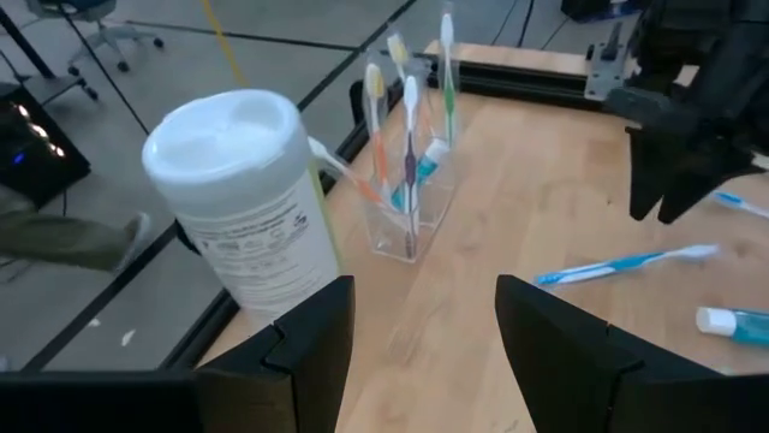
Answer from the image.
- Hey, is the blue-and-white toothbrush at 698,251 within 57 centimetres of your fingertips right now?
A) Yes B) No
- A
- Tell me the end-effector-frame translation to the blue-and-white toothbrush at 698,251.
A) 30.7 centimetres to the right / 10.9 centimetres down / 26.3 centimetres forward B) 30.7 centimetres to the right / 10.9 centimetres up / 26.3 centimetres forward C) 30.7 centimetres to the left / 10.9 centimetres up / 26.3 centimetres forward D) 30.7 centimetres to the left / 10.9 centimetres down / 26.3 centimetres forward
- A
